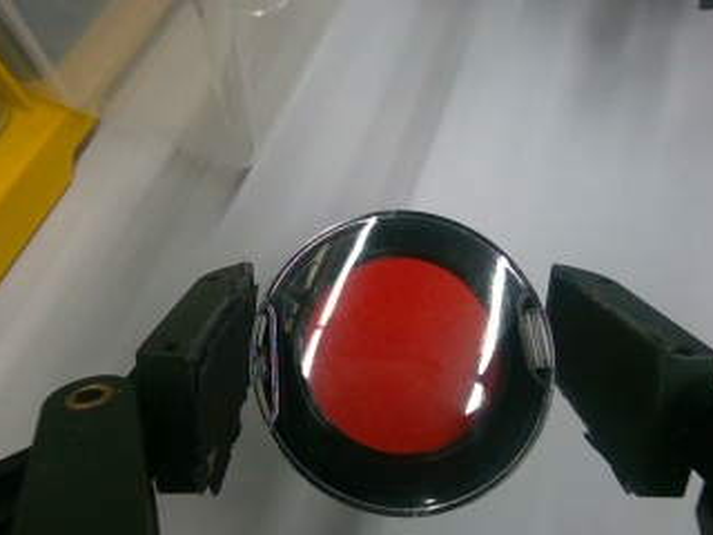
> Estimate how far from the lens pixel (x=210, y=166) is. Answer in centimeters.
19.5 centimetres
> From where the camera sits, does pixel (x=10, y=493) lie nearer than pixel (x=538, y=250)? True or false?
true
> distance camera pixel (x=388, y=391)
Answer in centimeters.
8.2 centimetres
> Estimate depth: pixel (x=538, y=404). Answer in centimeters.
8.1 centimetres
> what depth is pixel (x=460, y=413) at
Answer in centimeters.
8.1 centimetres
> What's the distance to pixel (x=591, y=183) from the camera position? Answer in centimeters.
20.4 centimetres
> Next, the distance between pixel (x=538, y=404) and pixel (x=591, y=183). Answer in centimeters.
15.3 centimetres
